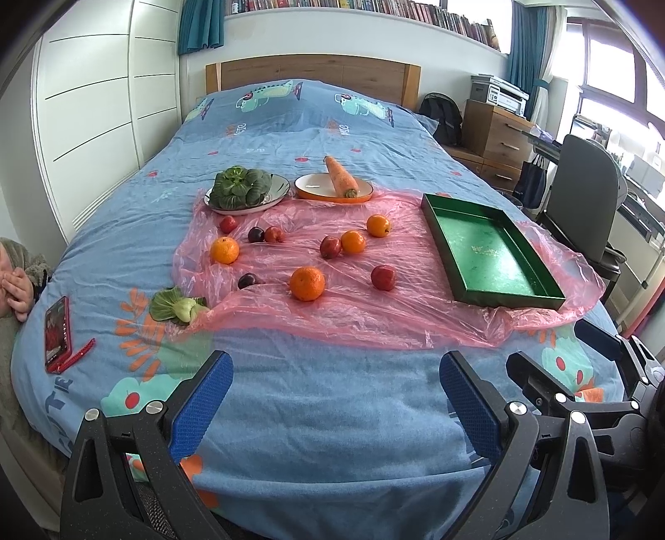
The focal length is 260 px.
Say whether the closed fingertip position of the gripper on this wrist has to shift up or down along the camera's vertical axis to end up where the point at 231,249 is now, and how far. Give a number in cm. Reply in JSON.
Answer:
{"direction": "up", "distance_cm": 8.1}

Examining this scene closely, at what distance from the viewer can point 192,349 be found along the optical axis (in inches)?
10.01

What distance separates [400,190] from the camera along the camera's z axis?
546 mm

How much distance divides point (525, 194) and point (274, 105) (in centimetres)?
168.4

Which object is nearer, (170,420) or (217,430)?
(170,420)

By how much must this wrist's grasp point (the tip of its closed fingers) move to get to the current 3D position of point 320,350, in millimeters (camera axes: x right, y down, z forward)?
(-14, 40, 136)

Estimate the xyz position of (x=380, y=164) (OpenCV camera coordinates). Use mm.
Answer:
(147, -369, 740)

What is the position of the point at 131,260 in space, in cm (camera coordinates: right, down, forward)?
(-35.8, -3.6, 34.8)

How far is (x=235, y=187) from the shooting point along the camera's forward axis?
0.430 meters

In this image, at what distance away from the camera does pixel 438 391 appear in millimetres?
239

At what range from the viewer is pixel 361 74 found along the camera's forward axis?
1333 millimetres

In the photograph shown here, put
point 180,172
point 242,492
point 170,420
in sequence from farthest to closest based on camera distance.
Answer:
point 180,172, point 242,492, point 170,420

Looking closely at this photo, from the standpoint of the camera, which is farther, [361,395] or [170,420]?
[361,395]

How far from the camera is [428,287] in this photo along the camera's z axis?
0.337 metres

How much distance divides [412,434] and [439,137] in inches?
73.71

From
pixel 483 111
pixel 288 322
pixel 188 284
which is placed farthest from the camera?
pixel 483 111

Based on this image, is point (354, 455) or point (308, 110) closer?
point (354, 455)

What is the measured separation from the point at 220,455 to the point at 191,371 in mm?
100

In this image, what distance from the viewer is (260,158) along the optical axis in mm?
707

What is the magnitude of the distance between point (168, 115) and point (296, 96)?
3.459 ft

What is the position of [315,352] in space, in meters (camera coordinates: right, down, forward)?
(-0.020, 0.076, 0.264)

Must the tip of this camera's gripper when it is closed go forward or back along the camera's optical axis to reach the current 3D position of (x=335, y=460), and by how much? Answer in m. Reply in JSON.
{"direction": "forward", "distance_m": 0.054}

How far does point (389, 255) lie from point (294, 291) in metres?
0.157

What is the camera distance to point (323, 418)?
211mm

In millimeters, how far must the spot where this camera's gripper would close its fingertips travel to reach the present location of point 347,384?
129

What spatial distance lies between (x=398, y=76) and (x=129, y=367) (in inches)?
80.28

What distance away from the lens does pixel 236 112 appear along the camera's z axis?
1054 millimetres
